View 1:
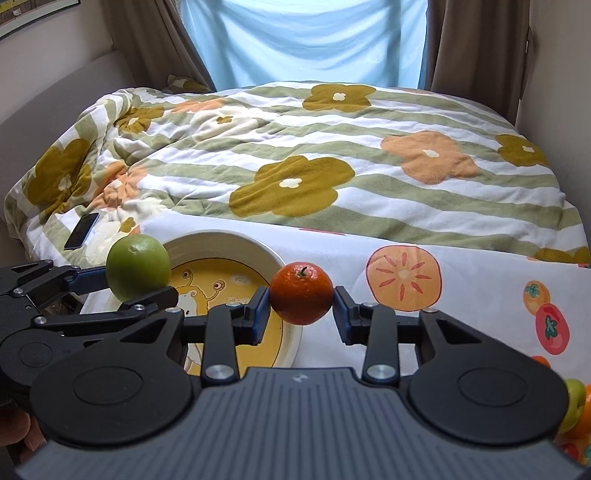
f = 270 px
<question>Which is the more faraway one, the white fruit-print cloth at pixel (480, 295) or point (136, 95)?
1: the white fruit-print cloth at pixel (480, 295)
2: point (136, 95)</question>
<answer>2</answer>
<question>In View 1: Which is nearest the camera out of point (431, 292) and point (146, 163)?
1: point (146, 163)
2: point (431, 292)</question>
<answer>2</answer>
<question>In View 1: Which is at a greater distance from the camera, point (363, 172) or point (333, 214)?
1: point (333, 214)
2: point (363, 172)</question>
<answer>2</answer>
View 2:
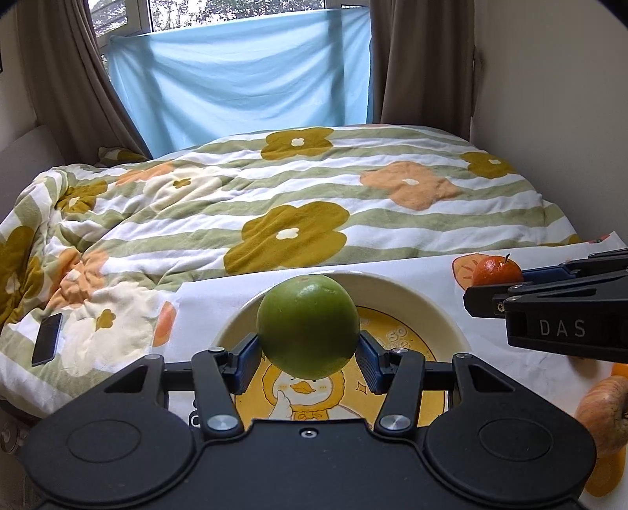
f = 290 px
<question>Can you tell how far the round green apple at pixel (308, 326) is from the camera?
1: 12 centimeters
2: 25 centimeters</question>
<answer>1</answer>
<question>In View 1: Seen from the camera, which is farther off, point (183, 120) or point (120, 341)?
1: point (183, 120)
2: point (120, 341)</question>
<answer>1</answer>
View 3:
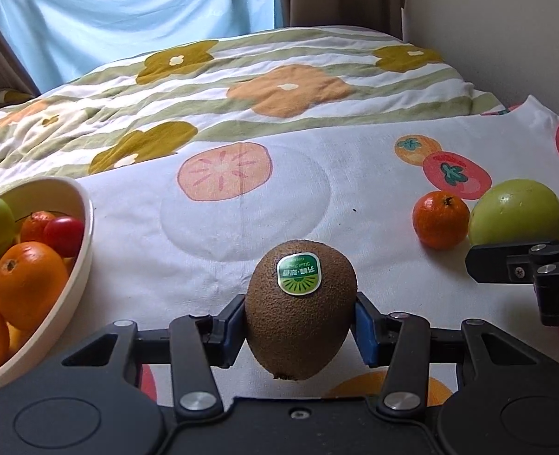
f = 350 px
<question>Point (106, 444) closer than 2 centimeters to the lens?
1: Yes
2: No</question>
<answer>2</answer>
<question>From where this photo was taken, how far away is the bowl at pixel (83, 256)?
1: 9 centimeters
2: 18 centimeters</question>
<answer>2</answer>
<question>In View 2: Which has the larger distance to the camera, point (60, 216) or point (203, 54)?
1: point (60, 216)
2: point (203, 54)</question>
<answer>2</answer>
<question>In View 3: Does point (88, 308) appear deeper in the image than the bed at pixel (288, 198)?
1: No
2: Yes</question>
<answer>1</answer>
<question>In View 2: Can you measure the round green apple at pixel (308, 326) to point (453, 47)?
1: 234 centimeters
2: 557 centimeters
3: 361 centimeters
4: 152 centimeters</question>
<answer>4</answer>
